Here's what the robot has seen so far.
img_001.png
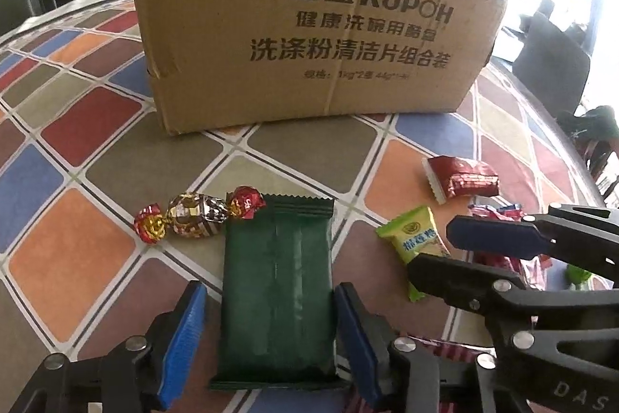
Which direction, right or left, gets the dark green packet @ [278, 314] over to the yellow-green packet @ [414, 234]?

right

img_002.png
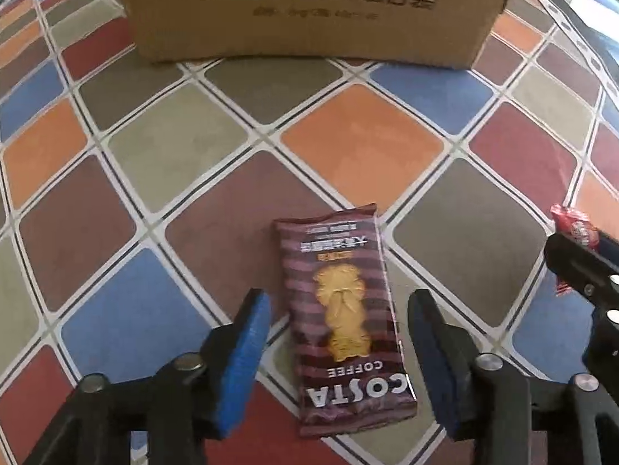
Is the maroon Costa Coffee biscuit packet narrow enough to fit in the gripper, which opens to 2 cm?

No.

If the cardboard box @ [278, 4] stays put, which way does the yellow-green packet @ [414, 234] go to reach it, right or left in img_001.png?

left

